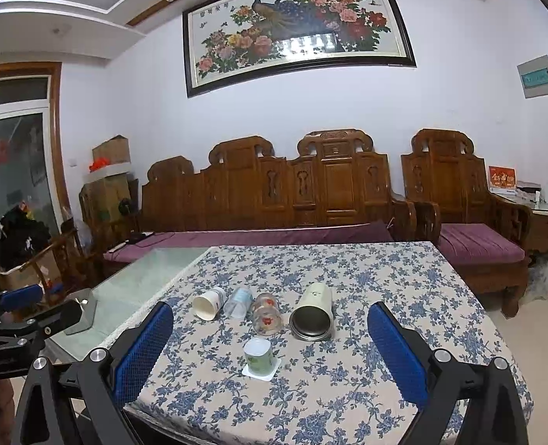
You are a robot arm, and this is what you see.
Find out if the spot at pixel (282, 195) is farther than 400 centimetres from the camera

no

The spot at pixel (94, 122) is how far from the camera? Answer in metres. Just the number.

1.938

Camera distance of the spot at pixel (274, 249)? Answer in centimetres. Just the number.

100.0

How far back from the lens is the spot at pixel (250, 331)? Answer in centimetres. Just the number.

51.4

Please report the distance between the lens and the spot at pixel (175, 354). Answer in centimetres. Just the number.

44.2

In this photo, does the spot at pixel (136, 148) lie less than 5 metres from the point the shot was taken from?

yes

